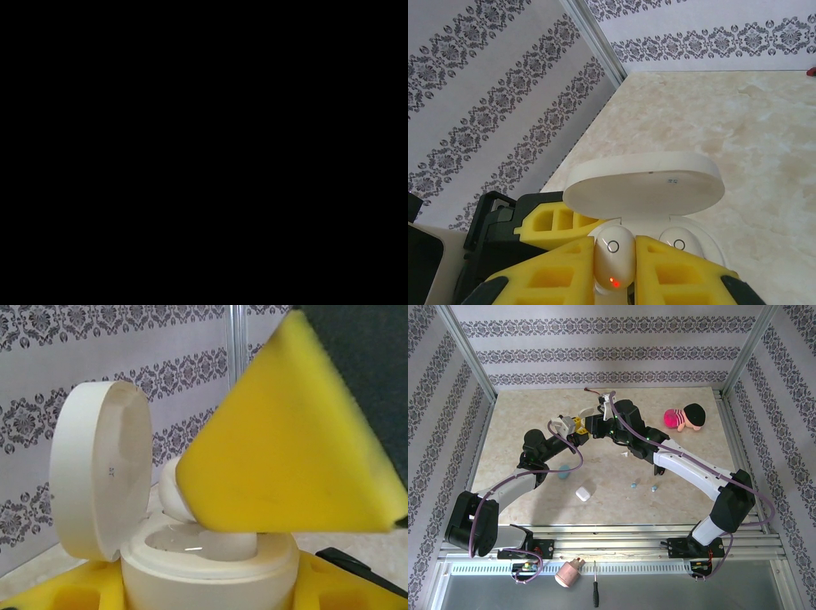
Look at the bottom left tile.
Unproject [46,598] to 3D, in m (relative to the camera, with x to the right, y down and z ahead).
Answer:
(-0.029, 0.026, 0.065)

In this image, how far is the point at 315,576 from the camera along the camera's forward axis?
0.07 metres

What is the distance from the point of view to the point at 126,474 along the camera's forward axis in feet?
0.27

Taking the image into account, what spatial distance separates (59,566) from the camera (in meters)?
0.52

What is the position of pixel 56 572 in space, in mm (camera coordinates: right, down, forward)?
(-211, 164, 506)

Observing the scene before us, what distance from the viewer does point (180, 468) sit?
0.226ft

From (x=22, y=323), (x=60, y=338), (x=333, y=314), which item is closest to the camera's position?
(x=333, y=314)

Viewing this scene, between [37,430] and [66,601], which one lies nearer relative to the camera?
[66,601]

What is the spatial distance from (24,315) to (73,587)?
500mm

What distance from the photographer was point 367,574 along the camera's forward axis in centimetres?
41.8

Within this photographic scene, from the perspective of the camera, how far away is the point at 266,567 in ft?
0.21

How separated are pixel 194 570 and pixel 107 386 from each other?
40 millimetres

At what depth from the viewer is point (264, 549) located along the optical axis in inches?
2.79

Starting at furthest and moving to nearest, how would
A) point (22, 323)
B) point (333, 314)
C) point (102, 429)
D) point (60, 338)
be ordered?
point (60, 338)
point (22, 323)
point (102, 429)
point (333, 314)

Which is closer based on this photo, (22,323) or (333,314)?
(333,314)

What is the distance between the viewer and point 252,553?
0.07 metres

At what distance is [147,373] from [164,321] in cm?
10.6

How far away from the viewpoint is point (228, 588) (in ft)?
0.20

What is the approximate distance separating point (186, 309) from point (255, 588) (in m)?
0.72

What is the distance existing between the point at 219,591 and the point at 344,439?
0.03 meters

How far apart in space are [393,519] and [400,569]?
0.49m

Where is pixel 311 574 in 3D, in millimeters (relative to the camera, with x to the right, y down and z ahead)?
(23, 25, 75)

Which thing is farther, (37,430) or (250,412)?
(37,430)
